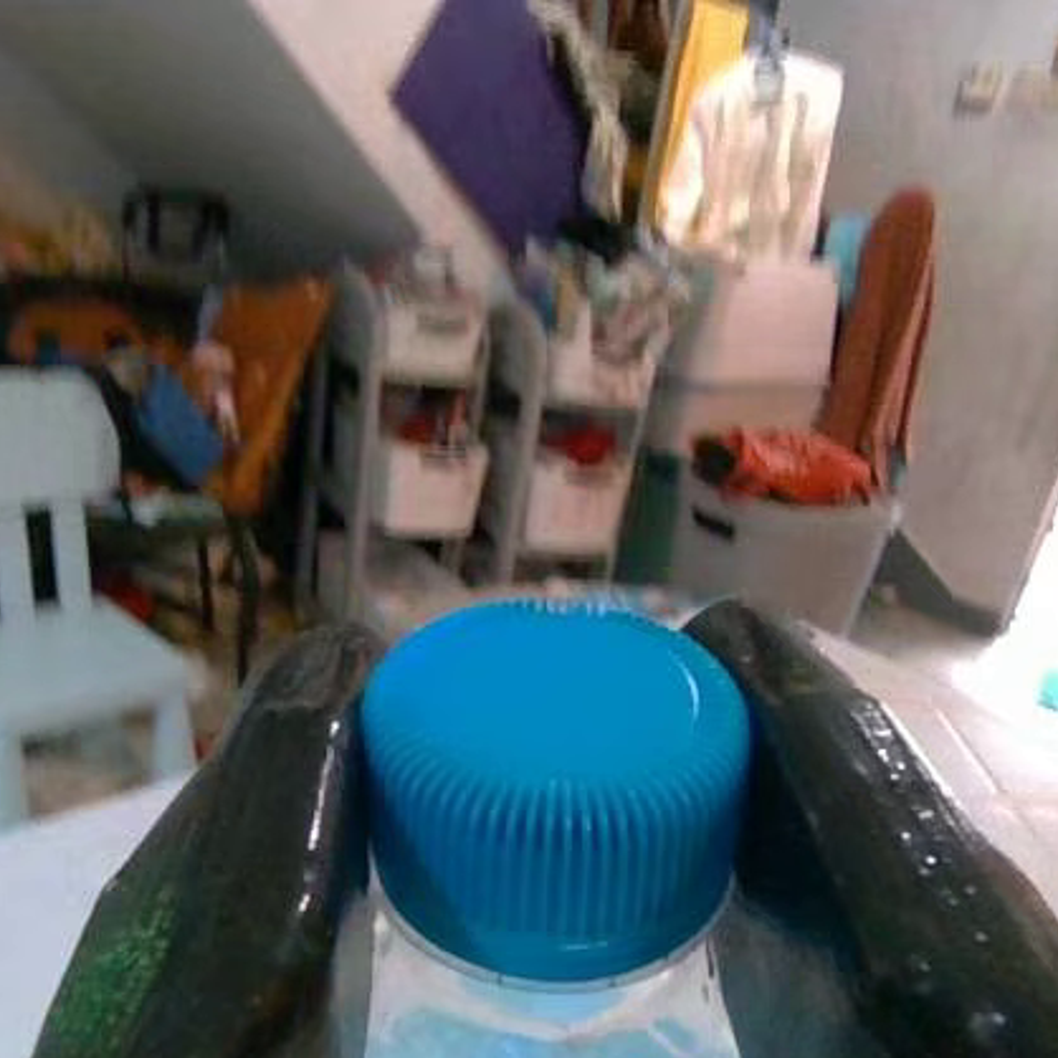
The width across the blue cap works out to 2.7 centimetres.
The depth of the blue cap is 7.4 centimetres.
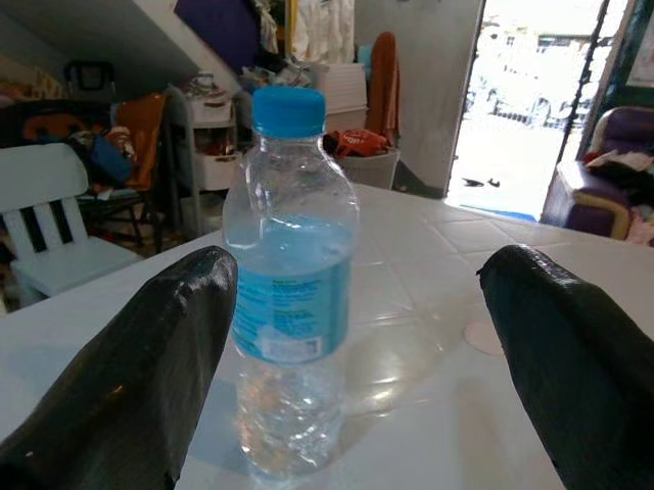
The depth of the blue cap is 16.8 centimetres.
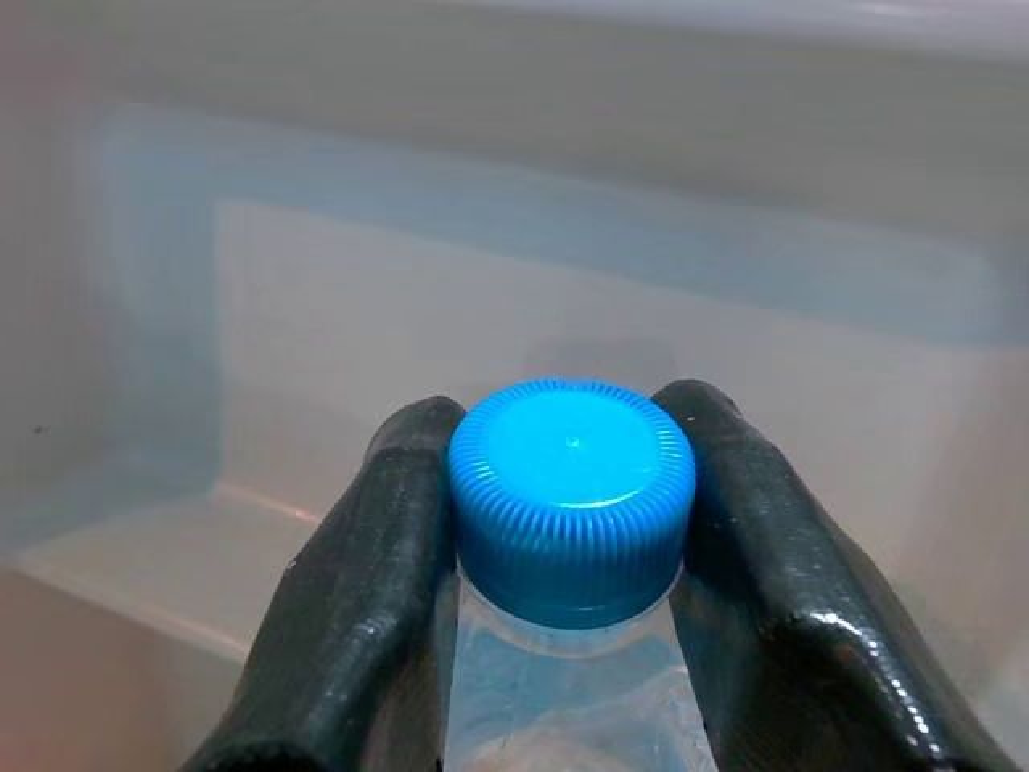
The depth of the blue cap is 7.2 centimetres.
